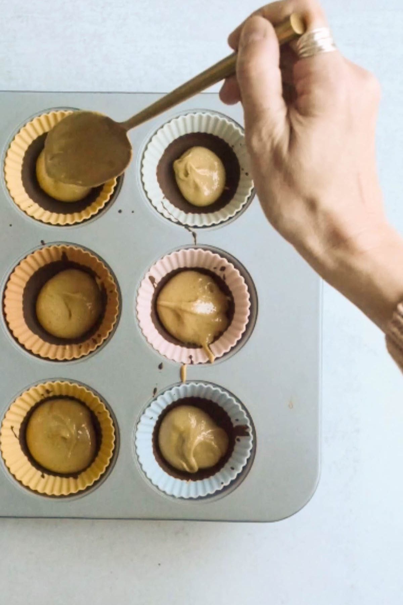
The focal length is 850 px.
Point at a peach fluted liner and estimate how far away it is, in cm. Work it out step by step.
Pixel: (17, 177)
Endpoints: (17, 132), (75, 223)
Size in the image = √((75 - 17)² + (223 - 132)²) = 108 px
True size ≈ 6.7 cm
Depth = focal length · true size / size in the image = 850 · 6.7 / 108 = 52.7 cm
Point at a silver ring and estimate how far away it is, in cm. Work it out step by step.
Pixel: (315, 43)
Endpoints: (294, 49), (332, 37)
Size in the image = √((332 - 294)² + (49 - 37)²) = 40 px
True size ≈ 1.9 cm
Depth = focal length · true size / size in the image = 850 · 1.9 / 40 = 40.4 cm
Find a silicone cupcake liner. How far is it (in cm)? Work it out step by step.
Pixel: (201, 484)
Endpoints: (150, 480), (237, 402)
Size in the image = √((237 - 150)² + (480 - 402)²) = 117 px
True size ≈ 7.3 cm
Depth = focal length · true size / size in the image = 850 · 7.3 / 117 = 53.0 cm
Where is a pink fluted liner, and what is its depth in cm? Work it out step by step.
Pixel: (195, 264)
Endpoints: (164, 356), (220, 256)
Size in the image = √((220 - 164)² + (356 - 256)²) = 115 px
True size ≈ 7.1 cm
Depth = focal length · true size / size in the image = 850 · 7.1 / 115 = 52.5 cm
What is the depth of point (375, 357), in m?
0.567
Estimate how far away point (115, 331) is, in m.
0.523
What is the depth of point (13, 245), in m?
0.526
